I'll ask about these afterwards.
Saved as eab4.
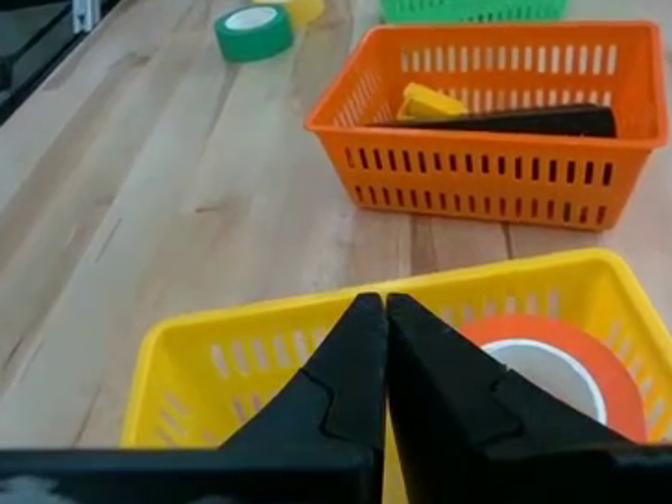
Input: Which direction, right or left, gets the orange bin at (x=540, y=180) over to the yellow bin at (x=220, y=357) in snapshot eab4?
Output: Left.
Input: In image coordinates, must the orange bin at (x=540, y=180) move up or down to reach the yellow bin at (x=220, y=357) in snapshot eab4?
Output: Down.
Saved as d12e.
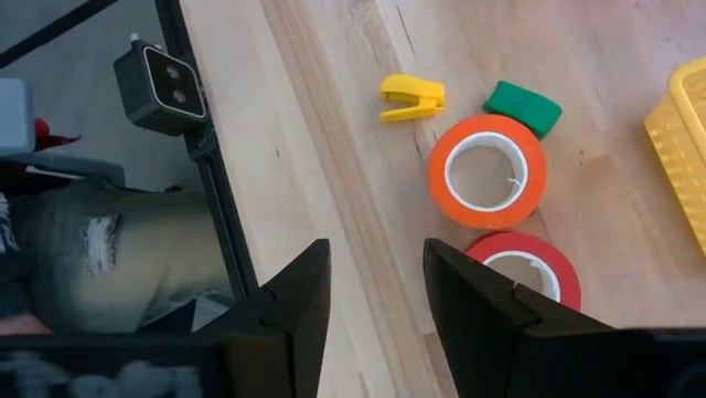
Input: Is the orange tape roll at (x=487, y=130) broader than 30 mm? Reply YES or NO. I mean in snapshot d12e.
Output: YES.
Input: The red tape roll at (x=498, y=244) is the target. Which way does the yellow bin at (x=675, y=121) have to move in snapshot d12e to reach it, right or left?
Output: Left.
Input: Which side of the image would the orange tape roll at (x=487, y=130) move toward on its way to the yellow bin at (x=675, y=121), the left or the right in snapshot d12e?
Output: Right.
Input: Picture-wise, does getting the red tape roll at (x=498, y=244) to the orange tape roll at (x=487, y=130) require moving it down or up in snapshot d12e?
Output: Up.
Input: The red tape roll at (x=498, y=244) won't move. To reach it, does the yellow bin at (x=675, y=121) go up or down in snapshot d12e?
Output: Down.
